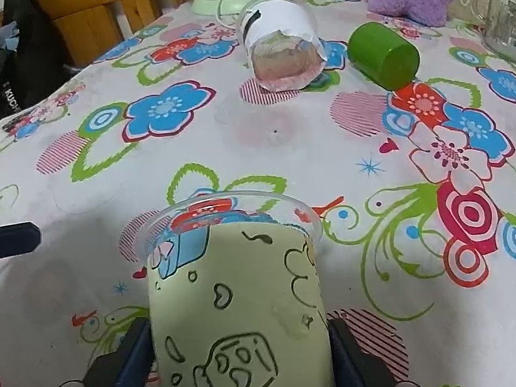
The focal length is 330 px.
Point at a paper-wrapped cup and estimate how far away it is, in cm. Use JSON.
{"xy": [281, 46], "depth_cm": 21.4}
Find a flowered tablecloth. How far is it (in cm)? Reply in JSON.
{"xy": [402, 175], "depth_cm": 19.0}
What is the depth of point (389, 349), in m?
0.135
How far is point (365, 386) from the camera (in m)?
0.078
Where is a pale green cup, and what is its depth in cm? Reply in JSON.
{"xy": [241, 330], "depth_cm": 8.7}
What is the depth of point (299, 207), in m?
0.188
